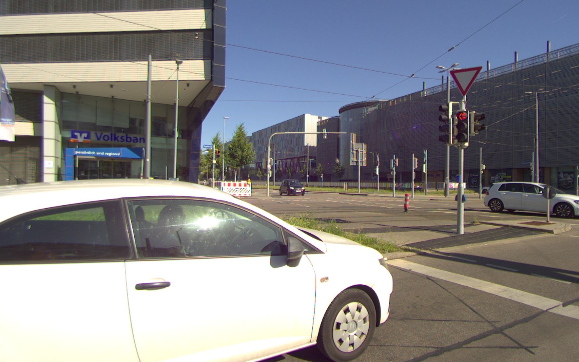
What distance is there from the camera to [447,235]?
8.13 metres

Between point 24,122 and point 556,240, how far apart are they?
3586 centimetres

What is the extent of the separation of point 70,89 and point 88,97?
1.44m

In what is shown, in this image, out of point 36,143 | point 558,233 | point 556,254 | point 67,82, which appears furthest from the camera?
point 36,143

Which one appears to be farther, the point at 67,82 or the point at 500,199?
the point at 67,82

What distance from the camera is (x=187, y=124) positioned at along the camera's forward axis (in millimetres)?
32579

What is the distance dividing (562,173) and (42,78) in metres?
70.3

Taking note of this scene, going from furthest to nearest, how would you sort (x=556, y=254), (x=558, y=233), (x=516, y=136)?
(x=516, y=136) > (x=558, y=233) > (x=556, y=254)

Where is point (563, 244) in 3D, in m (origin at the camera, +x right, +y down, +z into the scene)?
(6.15, 1.37, 7.31)

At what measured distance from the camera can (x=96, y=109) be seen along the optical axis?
30.8 m

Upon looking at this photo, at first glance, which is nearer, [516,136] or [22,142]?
[22,142]

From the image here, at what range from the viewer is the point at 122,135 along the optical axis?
31444 mm

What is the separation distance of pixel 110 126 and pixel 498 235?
3202cm

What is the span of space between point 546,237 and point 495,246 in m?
2.38

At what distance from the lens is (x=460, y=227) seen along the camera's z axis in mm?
9578

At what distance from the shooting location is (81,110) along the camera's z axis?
99.1 ft

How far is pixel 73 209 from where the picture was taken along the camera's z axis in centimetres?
203

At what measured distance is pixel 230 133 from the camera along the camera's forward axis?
35669 mm

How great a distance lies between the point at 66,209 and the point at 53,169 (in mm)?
31632

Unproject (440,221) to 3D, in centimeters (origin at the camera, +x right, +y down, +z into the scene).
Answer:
(494, 128, 1081)

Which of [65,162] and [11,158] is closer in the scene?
[65,162]

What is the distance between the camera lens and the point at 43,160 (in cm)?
2745

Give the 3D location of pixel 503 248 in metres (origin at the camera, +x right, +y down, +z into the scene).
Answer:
(4.51, 1.35, 6.91)
